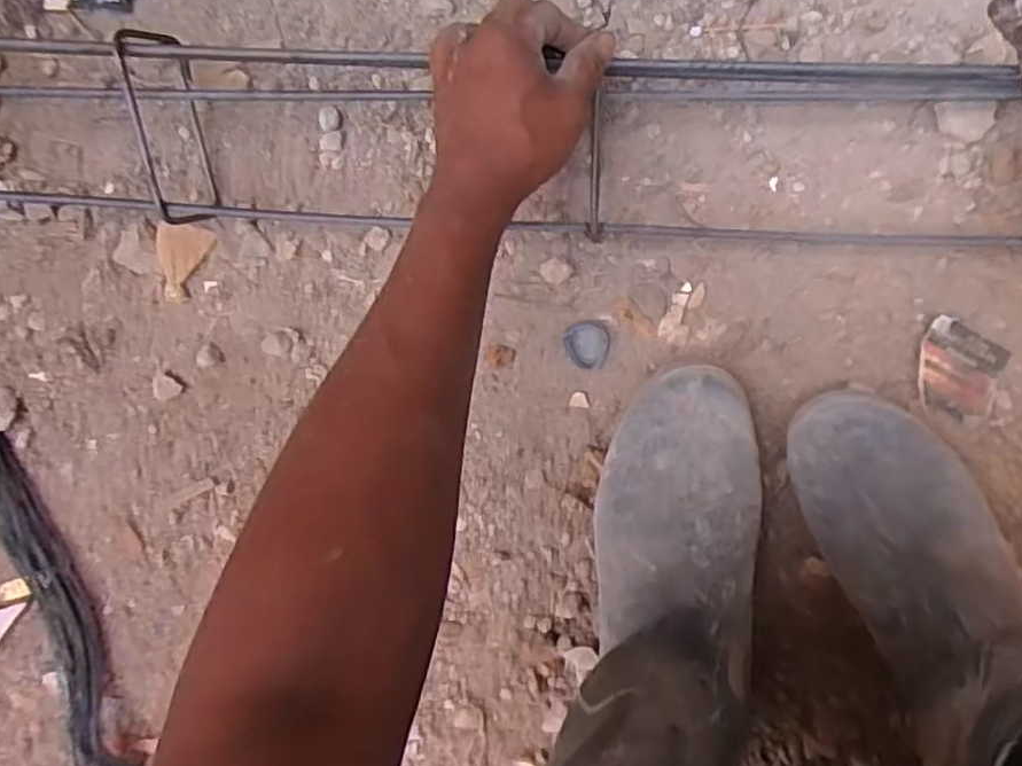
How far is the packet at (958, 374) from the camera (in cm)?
50.0
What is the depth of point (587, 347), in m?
0.514
